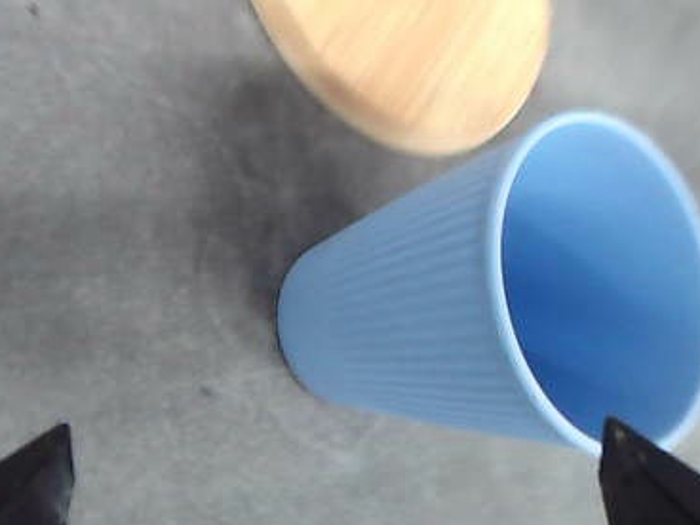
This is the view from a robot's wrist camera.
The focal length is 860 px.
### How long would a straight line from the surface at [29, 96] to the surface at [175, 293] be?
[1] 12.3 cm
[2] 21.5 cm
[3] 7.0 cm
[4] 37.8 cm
[3] 7.0 cm

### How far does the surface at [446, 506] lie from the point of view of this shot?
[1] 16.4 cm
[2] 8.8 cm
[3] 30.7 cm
[3] 30.7 cm

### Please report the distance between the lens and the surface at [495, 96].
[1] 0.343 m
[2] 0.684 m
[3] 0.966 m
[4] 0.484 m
[1] 0.343 m

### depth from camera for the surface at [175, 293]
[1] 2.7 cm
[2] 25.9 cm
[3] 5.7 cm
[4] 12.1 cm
[2] 25.9 cm

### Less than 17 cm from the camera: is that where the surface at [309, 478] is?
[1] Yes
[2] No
[2] No

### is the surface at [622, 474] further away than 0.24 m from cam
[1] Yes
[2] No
[2] No

